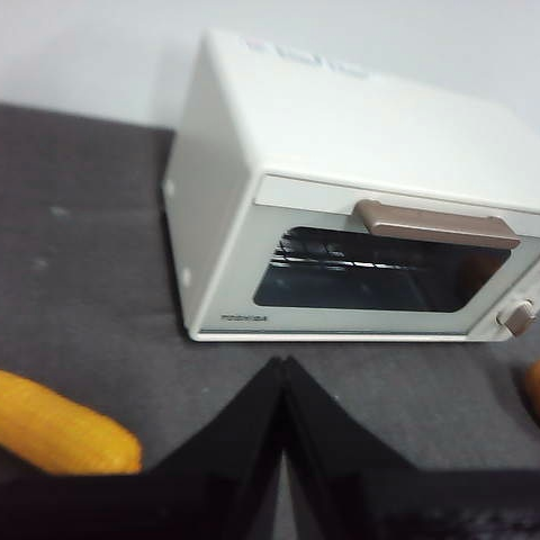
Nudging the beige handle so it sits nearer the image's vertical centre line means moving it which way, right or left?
left

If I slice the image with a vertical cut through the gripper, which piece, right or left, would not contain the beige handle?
left

